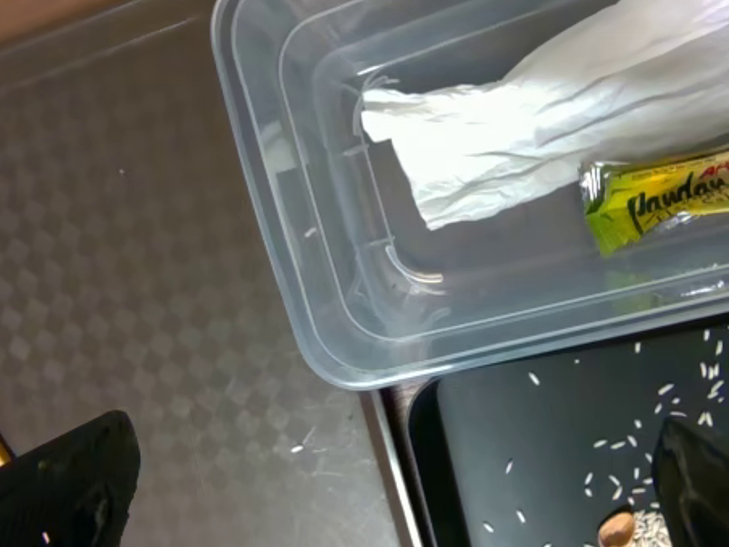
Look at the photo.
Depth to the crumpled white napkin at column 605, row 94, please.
8.3 in.
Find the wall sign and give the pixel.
No wall sign visible.
